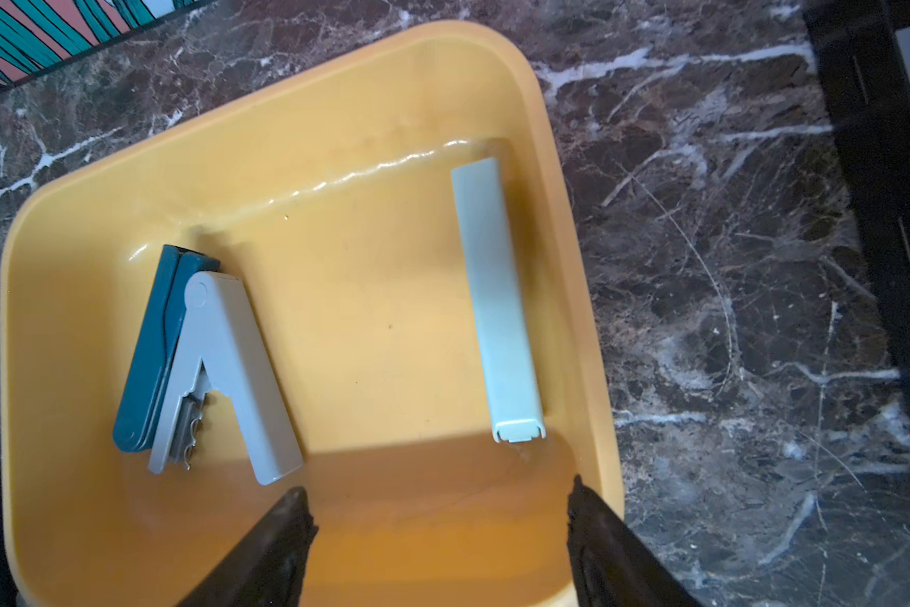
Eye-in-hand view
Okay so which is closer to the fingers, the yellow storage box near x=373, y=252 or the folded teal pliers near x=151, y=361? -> the yellow storage box
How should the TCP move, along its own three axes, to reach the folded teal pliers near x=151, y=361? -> left 20.4 cm, down 5.8 cm and forward 14.1 cm
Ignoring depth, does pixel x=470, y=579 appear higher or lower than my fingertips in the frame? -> lower
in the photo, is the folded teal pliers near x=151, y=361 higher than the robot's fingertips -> yes
